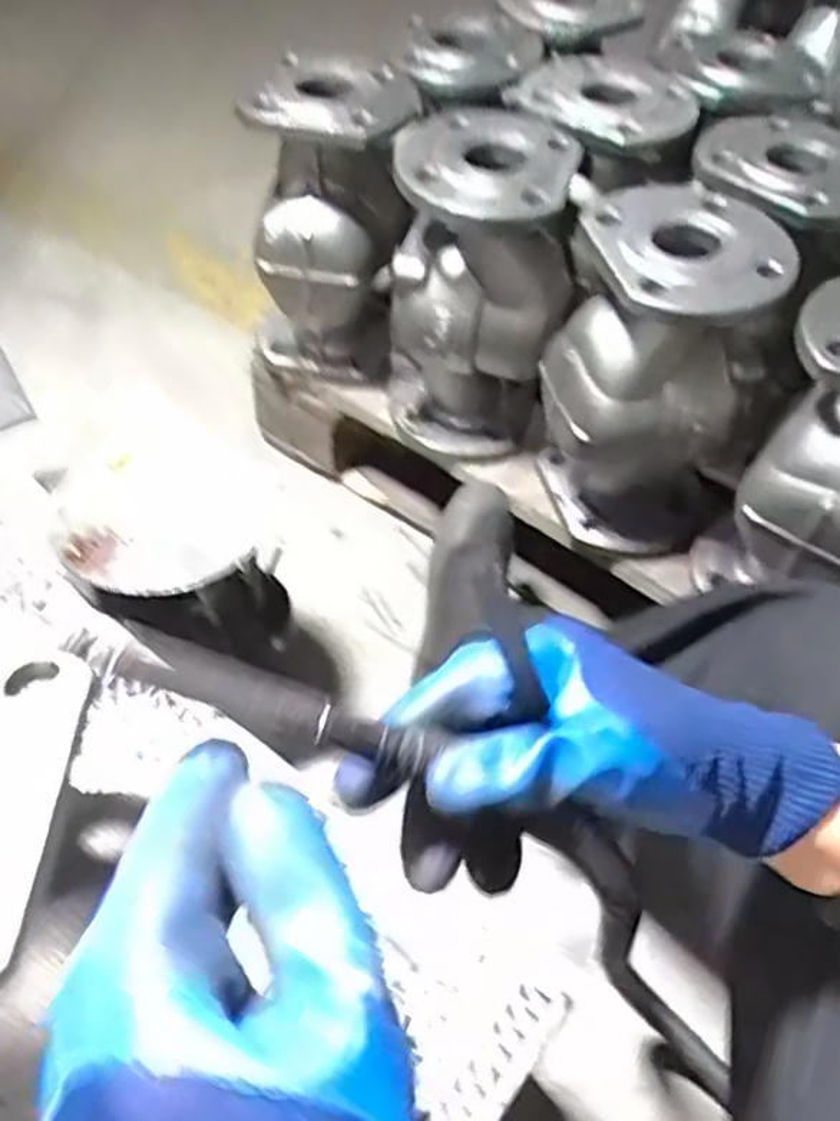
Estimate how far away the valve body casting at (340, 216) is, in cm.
88.0
